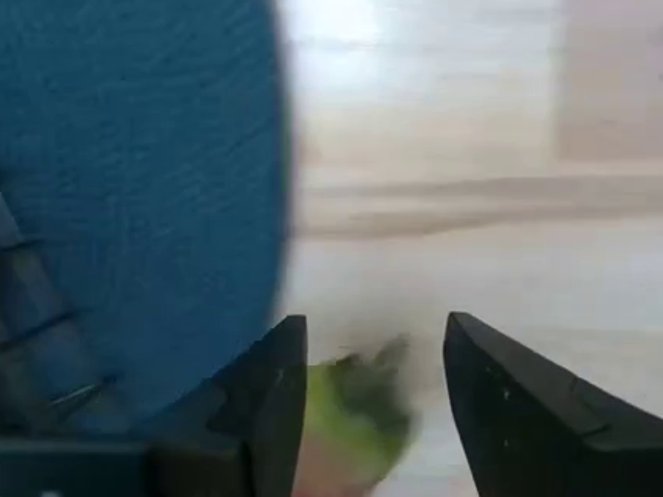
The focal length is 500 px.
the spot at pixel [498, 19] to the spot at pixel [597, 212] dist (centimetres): 5.4
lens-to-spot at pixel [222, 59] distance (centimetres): 13.8
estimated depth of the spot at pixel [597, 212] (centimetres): 12.8
